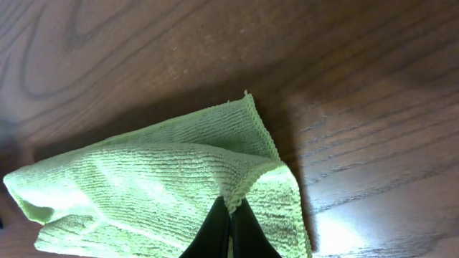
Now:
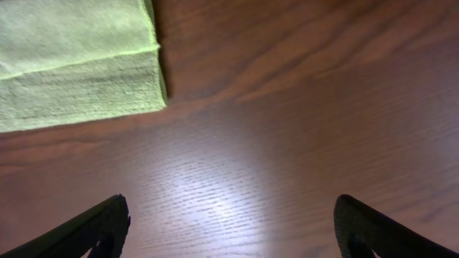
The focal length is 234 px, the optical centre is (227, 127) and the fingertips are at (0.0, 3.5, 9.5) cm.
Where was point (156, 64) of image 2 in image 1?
[299, 217]
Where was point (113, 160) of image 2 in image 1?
out of view
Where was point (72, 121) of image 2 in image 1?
out of view
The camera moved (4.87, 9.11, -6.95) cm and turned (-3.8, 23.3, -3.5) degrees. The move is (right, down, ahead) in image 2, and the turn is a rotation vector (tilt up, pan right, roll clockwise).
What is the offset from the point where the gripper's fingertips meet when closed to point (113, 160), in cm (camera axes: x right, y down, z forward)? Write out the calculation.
In image 1: out of view, so can't triangulate
Depth by eye: about 24.9 cm
Right of the camera = (x - centre x) * depth / focal length = (113 - 227) * 24.9 / 234 = -12.1 cm
Down from the camera = (y - centre y) * depth / focal length = (160 - 127) * 24.9 / 234 = 3.5 cm
From the fingertips = (right, down, depth) - fingertips = (-12.1, 3.5, 24.9) - (0.0, 3.5, 9.5) = (-12.1, 0.0, 15.4) cm
Between the fingers? no
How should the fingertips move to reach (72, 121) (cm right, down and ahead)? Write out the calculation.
In image 1: out of view, so can't triangulate
Depth by eye: about 23.9 cm
Right of the camera: about -16.1 cm
Down from the camera: about -0.7 cm
From the fingertips = (right, down, depth) - fingertips = (-16.1, -0.7, 23.9) - (0.0, 3.5, 9.5) = (-16.1, -4.2, 14.4) cm
Between the fingers? no
